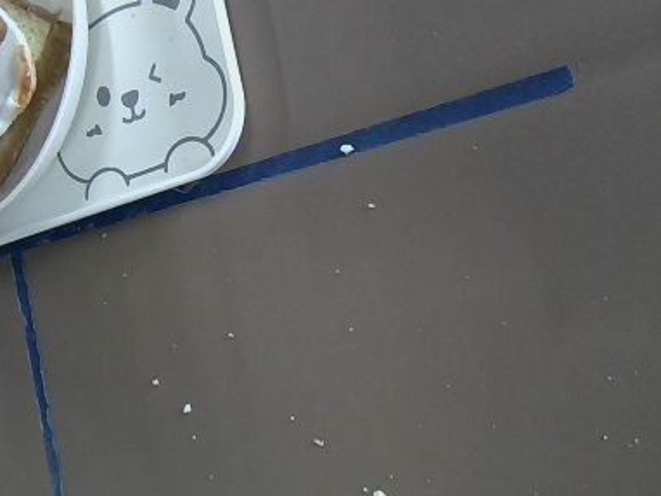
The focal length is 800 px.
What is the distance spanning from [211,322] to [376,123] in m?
0.130

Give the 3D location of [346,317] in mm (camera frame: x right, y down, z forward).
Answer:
(7, 32, 365)

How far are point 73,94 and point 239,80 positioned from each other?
103 millimetres

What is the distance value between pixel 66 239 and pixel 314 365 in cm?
16.8

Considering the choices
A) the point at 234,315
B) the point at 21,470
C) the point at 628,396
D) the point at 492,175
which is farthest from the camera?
the point at 21,470

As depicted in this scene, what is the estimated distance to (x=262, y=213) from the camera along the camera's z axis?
1.264ft

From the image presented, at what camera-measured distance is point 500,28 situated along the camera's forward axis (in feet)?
1.083

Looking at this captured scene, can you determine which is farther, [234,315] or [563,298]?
[234,315]

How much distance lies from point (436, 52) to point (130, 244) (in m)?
0.189

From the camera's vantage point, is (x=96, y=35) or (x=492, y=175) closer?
(x=492, y=175)

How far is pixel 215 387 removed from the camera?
1.316ft

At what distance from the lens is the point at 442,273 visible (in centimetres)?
34.4

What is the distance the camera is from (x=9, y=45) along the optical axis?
1.354ft

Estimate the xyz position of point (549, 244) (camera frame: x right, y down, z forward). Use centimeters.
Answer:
(8.8, -0.1, 32.2)

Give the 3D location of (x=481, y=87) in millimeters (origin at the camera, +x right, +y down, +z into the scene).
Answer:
(62, -66, 334)

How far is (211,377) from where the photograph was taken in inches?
15.81

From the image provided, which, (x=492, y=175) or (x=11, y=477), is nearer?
(x=492, y=175)

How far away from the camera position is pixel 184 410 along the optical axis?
0.410 metres

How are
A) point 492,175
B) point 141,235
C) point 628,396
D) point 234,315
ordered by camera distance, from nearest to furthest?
point 628,396, point 492,175, point 234,315, point 141,235

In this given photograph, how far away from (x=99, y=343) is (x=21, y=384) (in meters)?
0.069

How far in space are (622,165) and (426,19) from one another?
0.102 meters

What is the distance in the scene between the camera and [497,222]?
33.2 centimetres

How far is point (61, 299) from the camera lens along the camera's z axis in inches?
17.69
